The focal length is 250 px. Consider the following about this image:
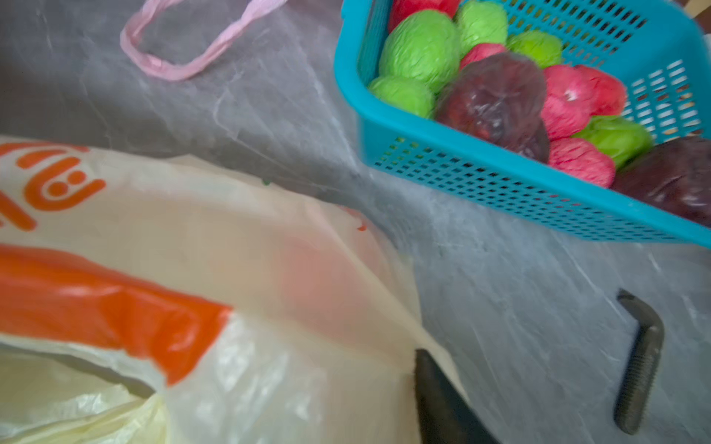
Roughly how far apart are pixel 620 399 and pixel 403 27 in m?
0.38

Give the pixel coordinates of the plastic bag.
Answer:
[230,269]

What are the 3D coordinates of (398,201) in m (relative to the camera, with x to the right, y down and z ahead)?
(0.043, -0.018, 0.243)

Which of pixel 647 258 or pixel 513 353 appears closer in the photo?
pixel 513 353

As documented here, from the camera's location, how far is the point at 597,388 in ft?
0.78

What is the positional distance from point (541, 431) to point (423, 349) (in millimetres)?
222

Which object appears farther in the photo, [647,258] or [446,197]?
[647,258]

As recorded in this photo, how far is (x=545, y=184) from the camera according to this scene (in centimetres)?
15.1

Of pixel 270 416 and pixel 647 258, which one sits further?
pixel 647 258

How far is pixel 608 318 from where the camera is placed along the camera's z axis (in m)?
0.26

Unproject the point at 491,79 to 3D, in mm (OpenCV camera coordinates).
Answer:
(84, -80, 151)

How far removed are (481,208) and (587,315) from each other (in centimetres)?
14.9

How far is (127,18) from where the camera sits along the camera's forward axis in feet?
0.75

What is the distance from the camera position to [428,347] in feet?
0.37

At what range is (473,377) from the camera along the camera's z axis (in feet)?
0.70

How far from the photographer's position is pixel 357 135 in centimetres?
25.2

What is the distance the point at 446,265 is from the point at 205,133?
244 mm

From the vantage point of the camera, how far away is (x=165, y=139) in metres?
0.21
